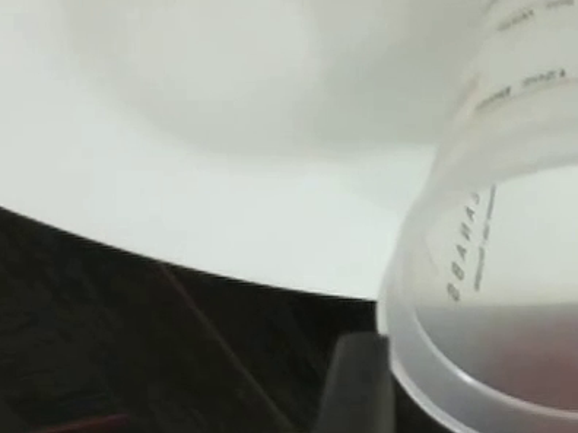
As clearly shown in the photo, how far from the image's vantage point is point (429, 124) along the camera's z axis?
32.3cm

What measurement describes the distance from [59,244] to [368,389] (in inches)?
55.22

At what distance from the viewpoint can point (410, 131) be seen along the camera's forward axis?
0.326 m

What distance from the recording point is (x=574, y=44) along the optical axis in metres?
0.227

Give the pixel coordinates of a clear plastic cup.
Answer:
[539, 54]

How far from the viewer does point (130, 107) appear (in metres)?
0.339

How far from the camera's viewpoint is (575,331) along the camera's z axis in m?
0.262

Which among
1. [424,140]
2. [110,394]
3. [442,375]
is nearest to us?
[442,375]

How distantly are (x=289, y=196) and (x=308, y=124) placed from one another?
0.031 m

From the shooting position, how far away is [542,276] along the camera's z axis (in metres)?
0.265

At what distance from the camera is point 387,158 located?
33.5cm

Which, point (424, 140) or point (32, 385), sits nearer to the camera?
point (424, 140)

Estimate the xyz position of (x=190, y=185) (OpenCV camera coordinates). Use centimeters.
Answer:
(-3.1, -1.0, 35.8)

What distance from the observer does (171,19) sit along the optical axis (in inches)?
12.34

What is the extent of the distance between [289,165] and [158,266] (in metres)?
1.176

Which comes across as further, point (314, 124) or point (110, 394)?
point (110, 394)

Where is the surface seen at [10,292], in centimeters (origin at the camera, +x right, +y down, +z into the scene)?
(-37.9, 10.8, 158.5)

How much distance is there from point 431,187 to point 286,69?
11.1 cm
